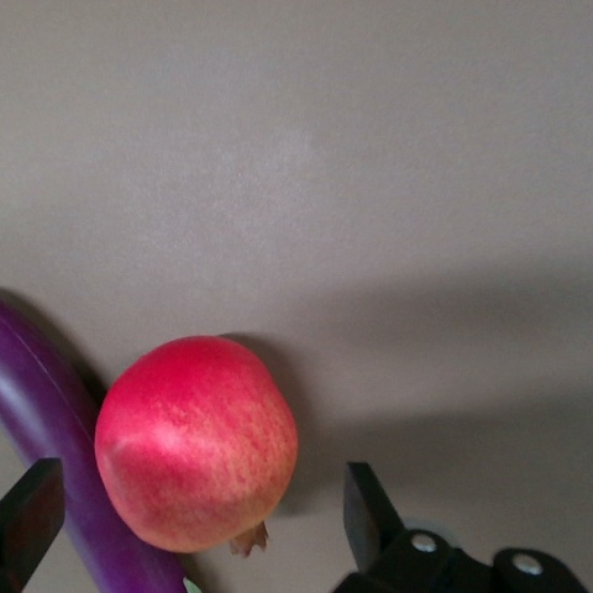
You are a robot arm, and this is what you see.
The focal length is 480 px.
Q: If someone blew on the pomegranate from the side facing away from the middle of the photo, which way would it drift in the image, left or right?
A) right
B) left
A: A
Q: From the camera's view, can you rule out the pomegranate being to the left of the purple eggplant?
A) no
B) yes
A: B
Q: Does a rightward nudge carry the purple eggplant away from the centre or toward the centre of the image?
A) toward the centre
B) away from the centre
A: A
